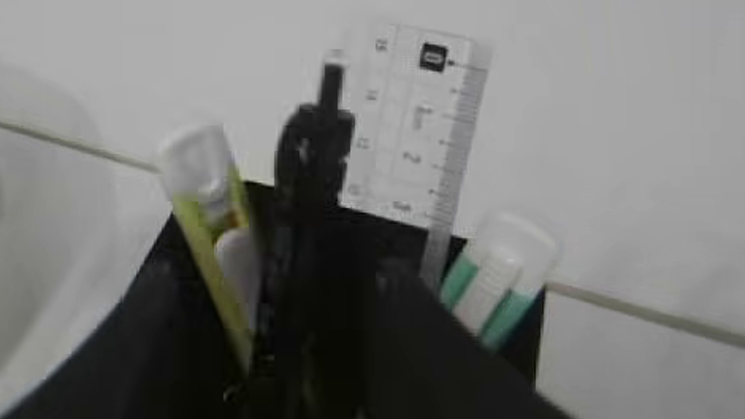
Sideways and up-down adjustment to point the claw at the pen holder at pixel <241, 403> (inches)? Format: JSON Positive means right and down.
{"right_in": -0.2, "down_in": 1.9}

how far in front of the tool tip is the pen holder at pixel <241, 403>, along the approach
Use inches. Format: JSON
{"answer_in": 1.0}

